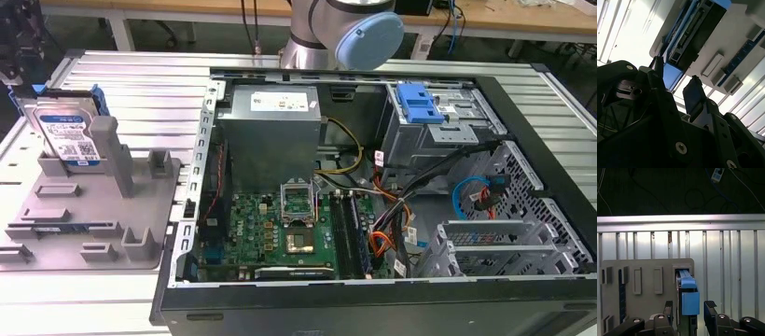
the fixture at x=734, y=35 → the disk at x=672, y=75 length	19.4 cm
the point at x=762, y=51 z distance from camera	31.8 cm
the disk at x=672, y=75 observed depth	15.7 cm
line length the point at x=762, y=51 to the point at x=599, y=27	32.5 cm
